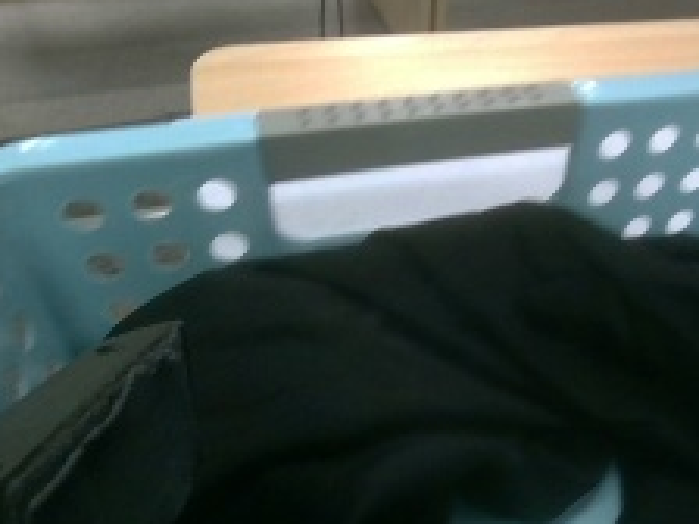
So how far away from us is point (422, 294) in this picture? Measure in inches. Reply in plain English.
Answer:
Along the camera's viewing axis, point (422, 294) is 7 in out.
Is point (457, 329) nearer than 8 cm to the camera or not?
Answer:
No
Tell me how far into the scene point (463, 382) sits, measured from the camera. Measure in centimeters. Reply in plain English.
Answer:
Looking through the camera, point (463, 382) is about 16 cm away.
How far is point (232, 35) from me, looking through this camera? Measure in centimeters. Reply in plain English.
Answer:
The camera is separated from point (232, 35) by 158 cm.
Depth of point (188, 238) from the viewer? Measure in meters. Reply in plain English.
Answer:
Point (188, 238) has a depth from the camera of 0.17 m.
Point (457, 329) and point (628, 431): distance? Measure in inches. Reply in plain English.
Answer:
Point (628, 431) lies at a distance from point (457, 329) of about 2 in.
